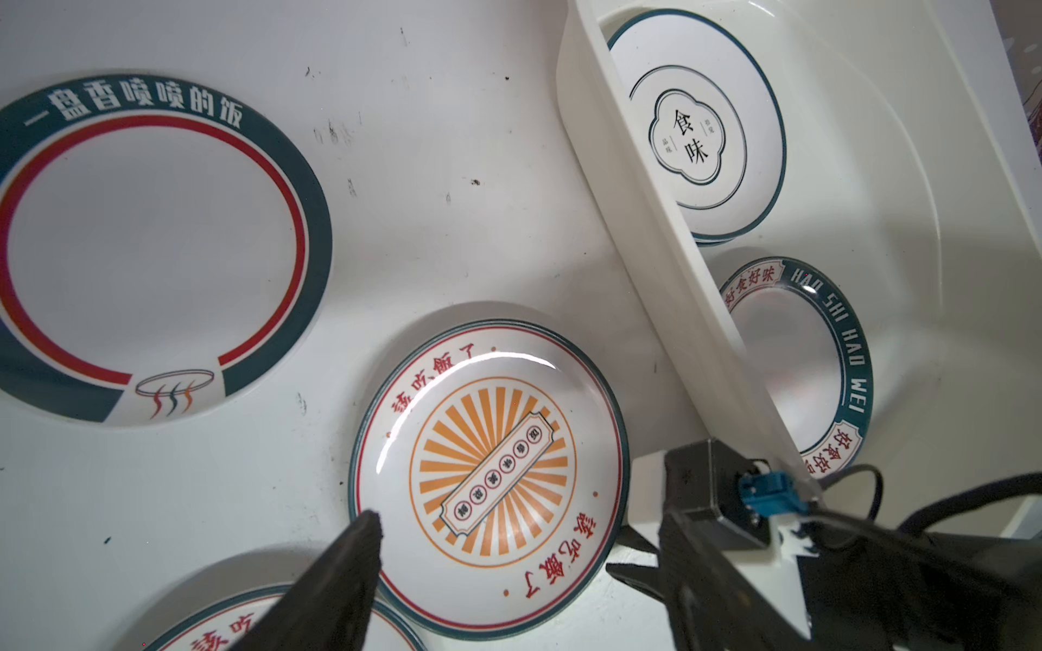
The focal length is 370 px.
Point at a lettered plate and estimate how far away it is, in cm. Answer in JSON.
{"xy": [790, 361], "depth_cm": 31.4}
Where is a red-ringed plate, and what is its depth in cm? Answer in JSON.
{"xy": [158, 248], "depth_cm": 20.9}
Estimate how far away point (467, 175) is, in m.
0.27
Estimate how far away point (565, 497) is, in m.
0.26
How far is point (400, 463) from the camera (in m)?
0.23
